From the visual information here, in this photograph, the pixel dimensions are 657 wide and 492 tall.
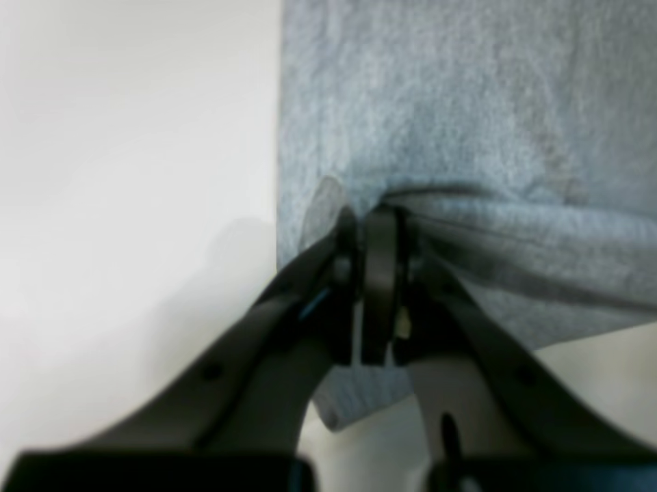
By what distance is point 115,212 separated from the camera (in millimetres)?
147

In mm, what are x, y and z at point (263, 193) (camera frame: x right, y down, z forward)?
(-25, -21, 157)

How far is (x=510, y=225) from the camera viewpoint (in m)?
0.151

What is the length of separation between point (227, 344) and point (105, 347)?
10.2cm

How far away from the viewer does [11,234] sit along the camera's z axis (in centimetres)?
14.0

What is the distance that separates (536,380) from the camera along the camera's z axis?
5.8 cm

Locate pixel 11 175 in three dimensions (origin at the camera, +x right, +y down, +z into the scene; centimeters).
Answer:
(-10.6, -2.4, 13.9)

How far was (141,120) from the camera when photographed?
0.482ft

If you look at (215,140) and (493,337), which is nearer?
(493,337)

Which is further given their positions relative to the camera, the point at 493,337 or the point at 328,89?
the point at 328,89

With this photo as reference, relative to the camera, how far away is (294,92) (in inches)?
5.83

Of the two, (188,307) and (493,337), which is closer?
(493,337)

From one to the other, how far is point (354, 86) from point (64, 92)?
0.101 meters

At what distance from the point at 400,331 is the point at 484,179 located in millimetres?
89

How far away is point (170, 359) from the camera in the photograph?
153 millimetres

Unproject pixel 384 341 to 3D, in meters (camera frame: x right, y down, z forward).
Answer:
(0.015, 0.026, 0.099)

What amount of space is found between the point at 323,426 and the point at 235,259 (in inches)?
3.15

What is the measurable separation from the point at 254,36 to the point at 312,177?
62mm

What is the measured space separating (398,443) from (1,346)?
16.4 centimetres

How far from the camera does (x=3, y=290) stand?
5.55 inches

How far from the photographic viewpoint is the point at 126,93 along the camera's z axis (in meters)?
0.145
